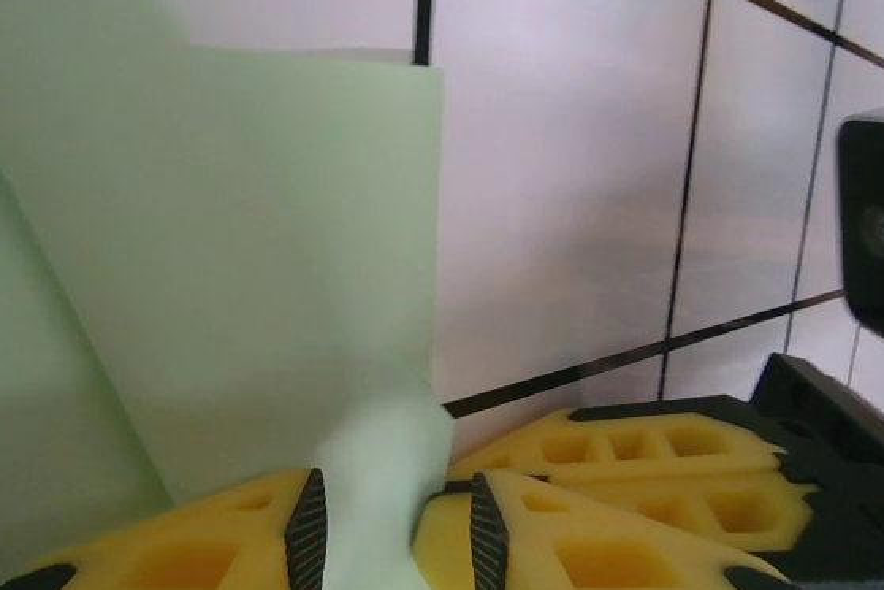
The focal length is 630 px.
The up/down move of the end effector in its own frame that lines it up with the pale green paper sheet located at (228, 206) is 4.1 centimeters up.
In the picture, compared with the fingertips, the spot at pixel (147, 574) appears lower.
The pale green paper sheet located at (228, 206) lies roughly 5.0 centimeters from the fingertips.
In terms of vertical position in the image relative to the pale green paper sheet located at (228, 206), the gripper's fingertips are further down.
